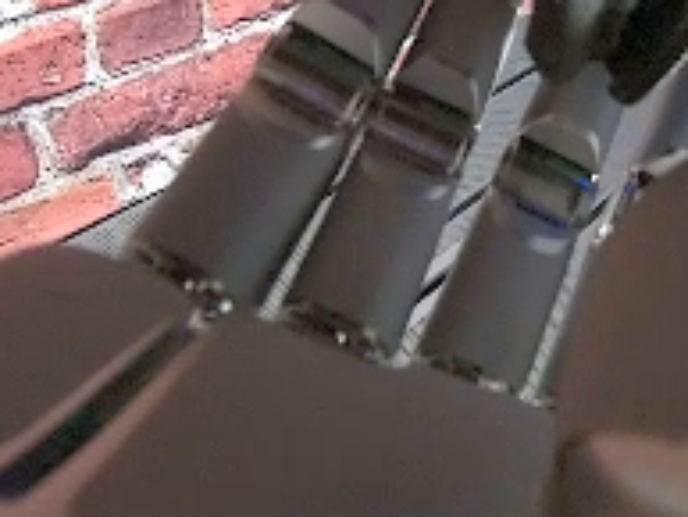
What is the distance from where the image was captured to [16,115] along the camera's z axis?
24.92 inches

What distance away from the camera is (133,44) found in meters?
0.648

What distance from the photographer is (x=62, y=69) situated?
2.064ft

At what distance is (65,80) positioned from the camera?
636 mm

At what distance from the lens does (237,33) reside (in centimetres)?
69.5

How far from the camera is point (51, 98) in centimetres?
63.8

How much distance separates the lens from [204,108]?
0.727 metres
